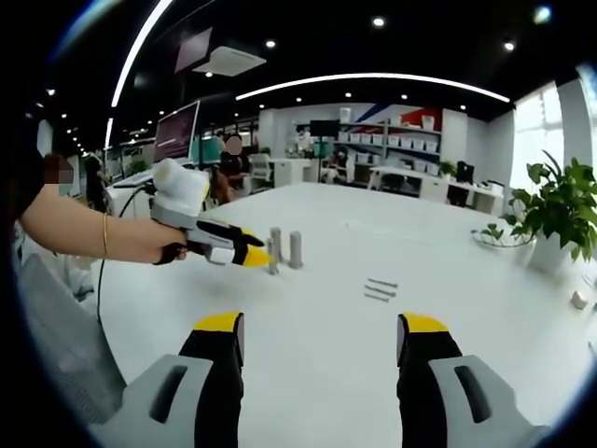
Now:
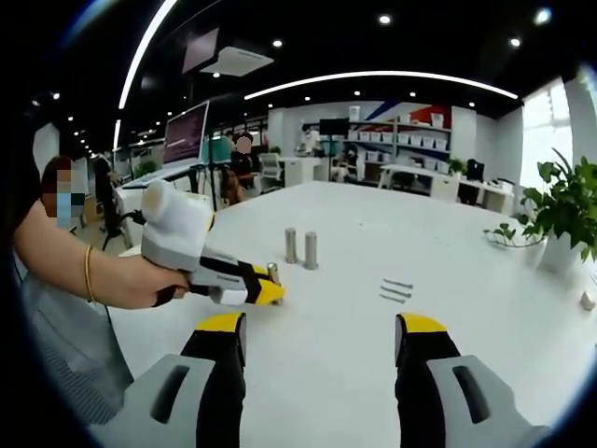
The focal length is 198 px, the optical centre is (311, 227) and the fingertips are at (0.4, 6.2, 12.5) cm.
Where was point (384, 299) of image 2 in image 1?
[369, 298]
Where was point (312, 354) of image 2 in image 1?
[297, 351]
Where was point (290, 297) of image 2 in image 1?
[275, 295]
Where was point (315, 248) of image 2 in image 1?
[300, 248]
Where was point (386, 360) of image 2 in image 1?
[383, 360]
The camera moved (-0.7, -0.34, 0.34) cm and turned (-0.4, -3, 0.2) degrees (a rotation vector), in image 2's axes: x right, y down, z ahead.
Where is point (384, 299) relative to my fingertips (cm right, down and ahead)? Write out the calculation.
In image 1: (369, 298)
Lens distortion: small
Corrected for the turn = (369, 298) rotated by (0.4, 3, -0.2) degrees = (381, 297)
Disparity in x = 381 - 384 = -3 px, too small to triangulate
Depth ≈ 26.8 cm
Right of the camera ≈ 11.0 cm
Down from the camera ≈ 10.8 cm
Offset = (right, down, depth) - fingertips = (11.0, 10.8, 26.8) - (0.4, 6.2, 12.5) = (10.6, 4.6, 14.3) cm
Between the fingers? no
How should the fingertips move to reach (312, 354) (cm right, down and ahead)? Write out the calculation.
In image 1: (297, 351)
Lens distortion: too large to triangulate
Depth ≈ 18.8 cm
Right of the camera ≈ 0.1 cm
Down from the camera ≈ 14.1 cm
Offset = (right, down, depth) - fingertips = (0.1, 14.1, 18.8) - (0.4, 6.2, 12.5) = (-0.3, 7.9, 6.3) cm
Between the fingers? no
